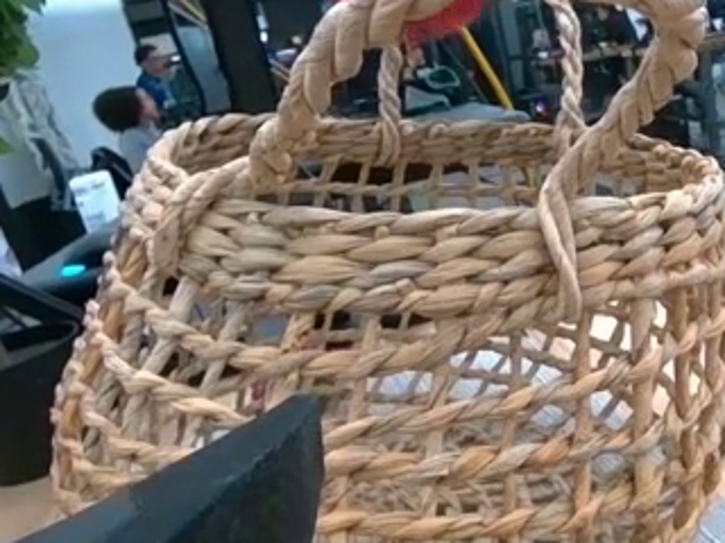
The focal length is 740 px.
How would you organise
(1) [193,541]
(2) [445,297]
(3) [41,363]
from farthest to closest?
(3) [41,363], (2) [445,297], (1) [193,541]

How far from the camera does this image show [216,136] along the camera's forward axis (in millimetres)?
286

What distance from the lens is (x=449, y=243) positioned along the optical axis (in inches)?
6.85

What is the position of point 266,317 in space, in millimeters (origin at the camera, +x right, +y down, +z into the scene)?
(-21, 11, 177)

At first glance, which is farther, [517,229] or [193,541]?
[517,229]

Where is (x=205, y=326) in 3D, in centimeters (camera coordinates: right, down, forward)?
(-3.7, 1.4, 18.5)

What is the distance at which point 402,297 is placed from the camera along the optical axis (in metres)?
0.173

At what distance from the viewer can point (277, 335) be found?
0.591 ft

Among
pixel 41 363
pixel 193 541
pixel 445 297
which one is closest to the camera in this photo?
pixel 193 541

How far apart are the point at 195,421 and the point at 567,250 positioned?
9.6cm

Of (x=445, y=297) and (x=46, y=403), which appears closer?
(x=445, y=297)

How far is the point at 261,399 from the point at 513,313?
0.207ft

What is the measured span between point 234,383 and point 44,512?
1.495 ft

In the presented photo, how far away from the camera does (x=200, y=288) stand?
0.600 feet

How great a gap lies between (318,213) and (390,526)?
0.076 metres

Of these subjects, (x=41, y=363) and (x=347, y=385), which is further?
(x=41, y=363)

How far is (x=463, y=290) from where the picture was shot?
0.565 ft

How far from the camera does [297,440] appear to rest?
95mm

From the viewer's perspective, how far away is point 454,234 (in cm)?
17.5

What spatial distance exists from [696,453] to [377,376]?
0.098 m

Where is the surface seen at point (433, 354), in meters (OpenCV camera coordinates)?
(0.017, 0.019, 0.172)

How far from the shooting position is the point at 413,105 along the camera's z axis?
58.96 inches
